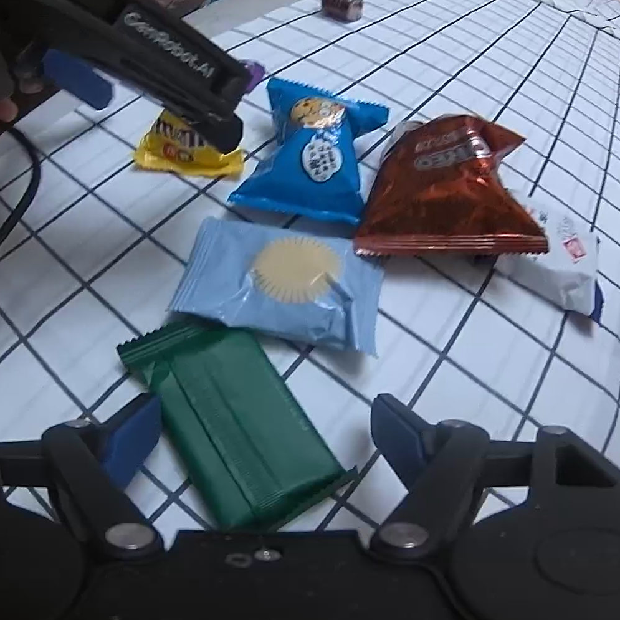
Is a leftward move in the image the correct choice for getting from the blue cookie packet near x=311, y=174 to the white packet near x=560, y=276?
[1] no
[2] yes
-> 1
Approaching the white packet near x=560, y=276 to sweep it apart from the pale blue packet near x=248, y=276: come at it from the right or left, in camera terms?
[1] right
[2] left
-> 2
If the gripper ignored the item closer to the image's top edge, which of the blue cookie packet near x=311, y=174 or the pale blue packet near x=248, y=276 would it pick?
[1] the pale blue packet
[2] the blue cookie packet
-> 1
